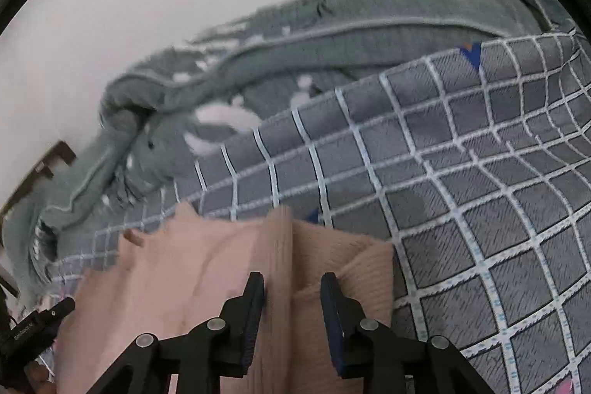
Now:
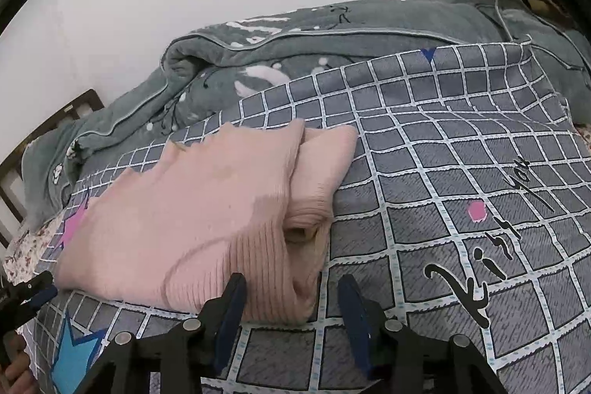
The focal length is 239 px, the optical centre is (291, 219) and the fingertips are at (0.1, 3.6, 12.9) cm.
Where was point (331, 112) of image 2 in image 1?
[331, 172]
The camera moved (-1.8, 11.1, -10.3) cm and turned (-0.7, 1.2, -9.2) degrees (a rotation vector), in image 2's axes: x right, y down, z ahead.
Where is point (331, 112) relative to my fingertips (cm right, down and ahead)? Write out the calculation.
Same point in image 1: (331, 172)
Lens distortion: too large to triangulate
Depth by eye ~ 30.1 cm
Right of the camera ~ 5.5 cm
Down from the camera ~ -14.6 cm
From the fingertips = (right, down, depth) - fingertips = (5.5, -14.6, 30.1) - (0.1, 3.6, 12.9) = (5.4, -18.2, 17.2) cm
Is that point where the fingertips would close? no
